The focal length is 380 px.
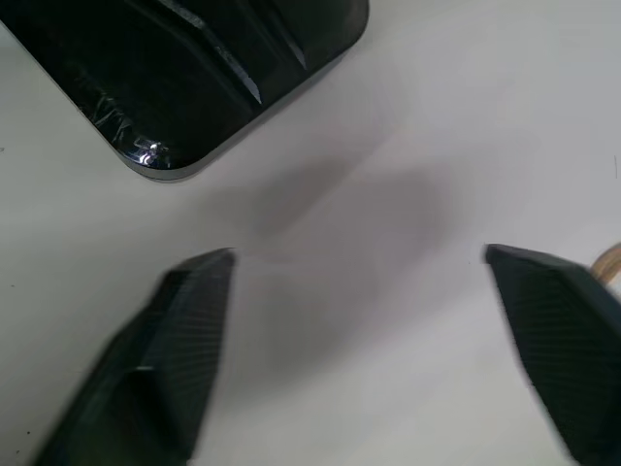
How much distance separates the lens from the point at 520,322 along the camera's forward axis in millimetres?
85

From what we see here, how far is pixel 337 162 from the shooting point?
0.130 m

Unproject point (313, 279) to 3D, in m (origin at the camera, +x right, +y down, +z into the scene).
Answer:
(0.003, 0.015, 0.126)

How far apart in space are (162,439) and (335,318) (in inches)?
2.83

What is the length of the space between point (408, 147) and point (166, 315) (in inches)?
4.16

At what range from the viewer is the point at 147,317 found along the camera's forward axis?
0.064 m

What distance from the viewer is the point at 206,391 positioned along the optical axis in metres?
0.075

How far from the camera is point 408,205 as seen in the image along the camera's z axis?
0.138 m

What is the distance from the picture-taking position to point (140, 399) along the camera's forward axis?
59 millimetres

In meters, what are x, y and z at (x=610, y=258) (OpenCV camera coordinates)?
(0.142, 0.012, 0.176)

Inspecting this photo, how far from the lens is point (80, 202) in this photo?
0.334ft

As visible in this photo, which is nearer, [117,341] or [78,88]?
[117,341]

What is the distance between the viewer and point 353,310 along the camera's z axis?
0.424ft

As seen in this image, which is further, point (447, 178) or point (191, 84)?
point (447, 178)

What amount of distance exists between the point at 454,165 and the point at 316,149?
0.182ft

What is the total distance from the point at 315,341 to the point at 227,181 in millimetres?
58

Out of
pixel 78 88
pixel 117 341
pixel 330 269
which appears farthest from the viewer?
pixel 330 269

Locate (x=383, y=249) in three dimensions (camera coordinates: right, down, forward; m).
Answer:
(0.028, 0.006, 0.135)

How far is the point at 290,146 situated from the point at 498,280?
7.3cm

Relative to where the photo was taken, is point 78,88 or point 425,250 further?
point 425,250

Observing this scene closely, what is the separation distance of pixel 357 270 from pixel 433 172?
0.047 m

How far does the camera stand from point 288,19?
0.376 feet

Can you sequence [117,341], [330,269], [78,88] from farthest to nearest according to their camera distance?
[330,269] → [78,88] → [117,341]
